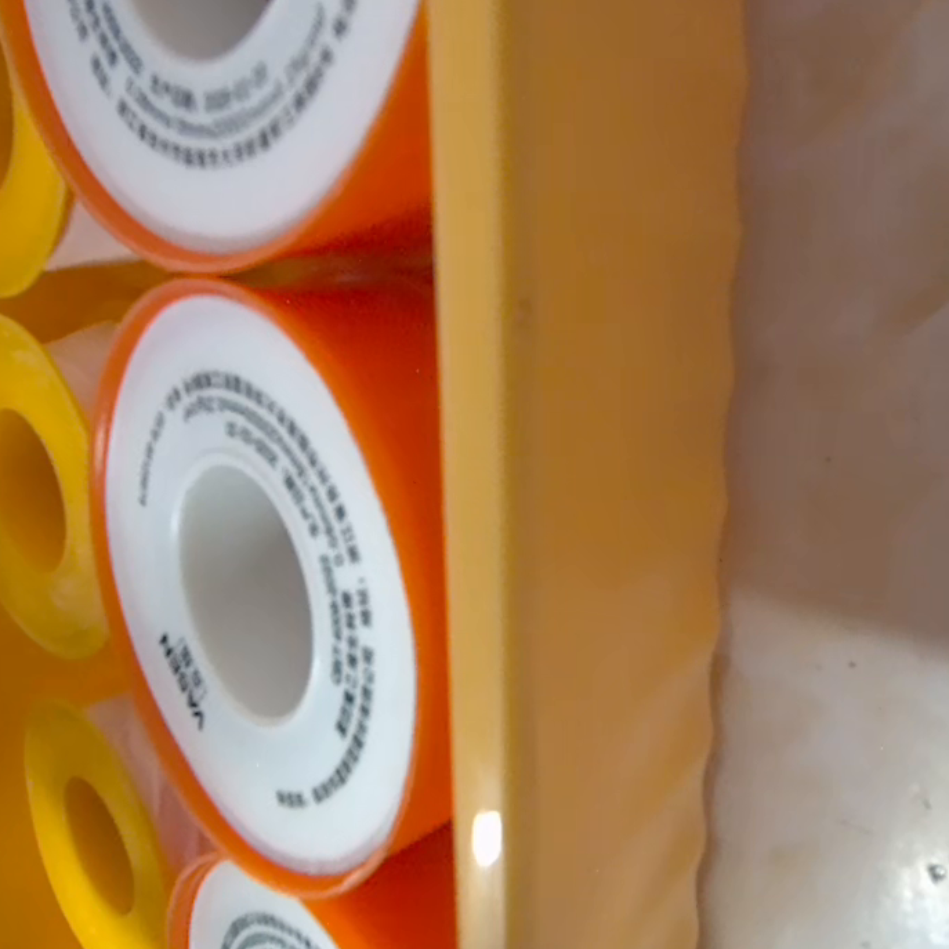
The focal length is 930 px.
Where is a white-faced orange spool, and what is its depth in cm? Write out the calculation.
Location: (270, 401)
Edge pixels: (259, 293), (281, 889)
Span in pixels = √((281 − 259)² + (889 − 293)²) = 596 px
True span ≈ 7.1 cm
Depth = focal length × true span / span in pixels = 930 × 7.1 / 596 = 11.1 cm
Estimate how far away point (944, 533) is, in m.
0.110
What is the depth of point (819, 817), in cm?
13.0
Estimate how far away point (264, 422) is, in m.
0.106
